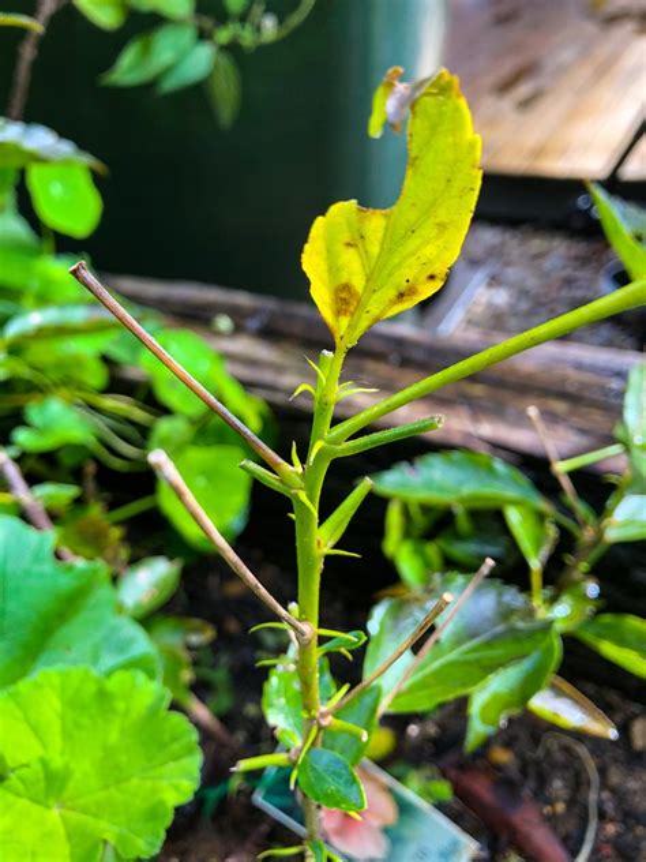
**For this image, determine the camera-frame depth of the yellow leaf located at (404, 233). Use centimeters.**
31.1cm

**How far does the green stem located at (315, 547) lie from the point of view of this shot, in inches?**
13.9in

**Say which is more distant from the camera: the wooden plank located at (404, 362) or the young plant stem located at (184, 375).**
the wooden plank

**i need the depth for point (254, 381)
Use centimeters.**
69.2cm

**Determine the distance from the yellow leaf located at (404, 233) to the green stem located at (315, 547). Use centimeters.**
10.0cm

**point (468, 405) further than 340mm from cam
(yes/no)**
yes

